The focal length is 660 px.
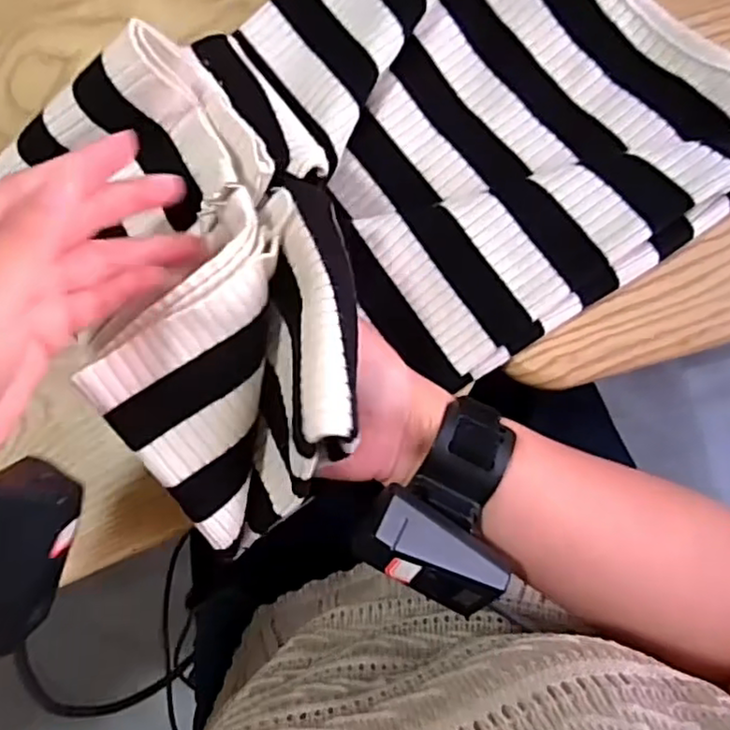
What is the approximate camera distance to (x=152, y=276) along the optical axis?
0.906ft

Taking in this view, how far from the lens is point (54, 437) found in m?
0.373

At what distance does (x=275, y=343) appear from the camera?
0.976 ft

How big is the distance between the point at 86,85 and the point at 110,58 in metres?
0.021

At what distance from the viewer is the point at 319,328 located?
256 mm

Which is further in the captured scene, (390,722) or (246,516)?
(246,516)

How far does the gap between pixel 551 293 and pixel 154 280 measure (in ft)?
0.616

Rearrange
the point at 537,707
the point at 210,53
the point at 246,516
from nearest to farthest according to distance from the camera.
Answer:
the point at 537,707 → the point at 246,516 → the point at 210,53

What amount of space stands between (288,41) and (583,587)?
1.053 feet

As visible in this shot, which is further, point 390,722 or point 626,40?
point 626,40

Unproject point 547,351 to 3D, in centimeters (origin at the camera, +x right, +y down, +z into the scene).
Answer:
(9.5, -0.6, 34.7)

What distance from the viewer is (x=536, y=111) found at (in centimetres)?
35.8

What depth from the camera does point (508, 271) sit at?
332 millimetres

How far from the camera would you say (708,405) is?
3.974ft

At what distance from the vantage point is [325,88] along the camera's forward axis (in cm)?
35.2

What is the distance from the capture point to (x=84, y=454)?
1.223ft

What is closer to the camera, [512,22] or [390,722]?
[390,722]

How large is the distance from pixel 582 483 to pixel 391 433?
91mm

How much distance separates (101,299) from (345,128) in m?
0.160

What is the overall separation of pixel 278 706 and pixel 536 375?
20.4 cm

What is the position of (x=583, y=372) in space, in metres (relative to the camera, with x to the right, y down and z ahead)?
(0.112, 0.005, 0.344)

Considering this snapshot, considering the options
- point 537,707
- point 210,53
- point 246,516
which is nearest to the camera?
point 537,707

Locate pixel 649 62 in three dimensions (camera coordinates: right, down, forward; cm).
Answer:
(14.8, -15.6, 35.6)
